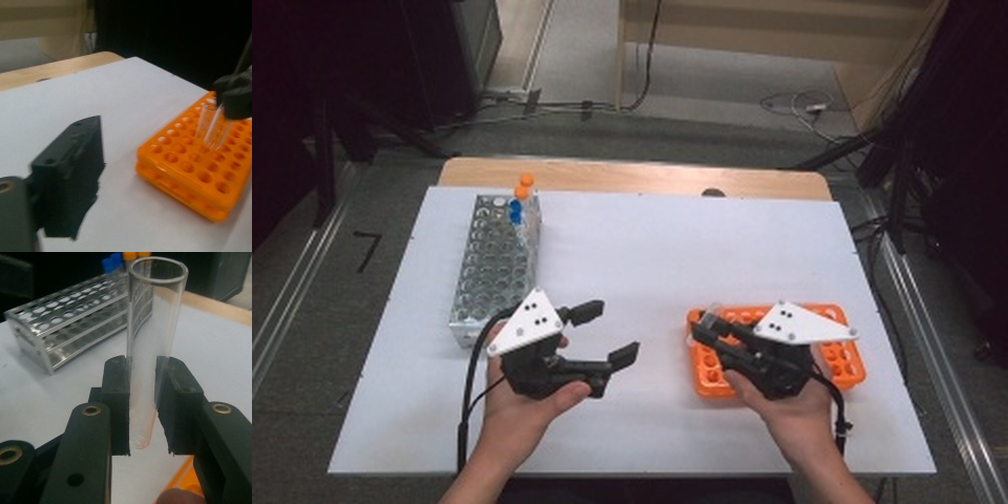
From the spot at pixel (96,49) to the orange rack at (190,167) it is 142.3cm.
The direct distance between the spot at pixel (2,34) and the spot at pixel (15,51) works out to 74.4cm.
Measured point to point, the spot at pixel (89,193) and the spot at pixel (5,46) are 256.1cm apart.
The estimated distance from the spot at pixel (13,115) to the spot at pixel (58,169) is 36.7cm.
Along the camera's viewing axis, the orange rack at (190,167) is 28.1cm out.
The z-distance from the camera to the spot at pixel (13,115) is 40.1cm.
The camera sees the spot at pixel (58,169) at a depth of 6.7cm.
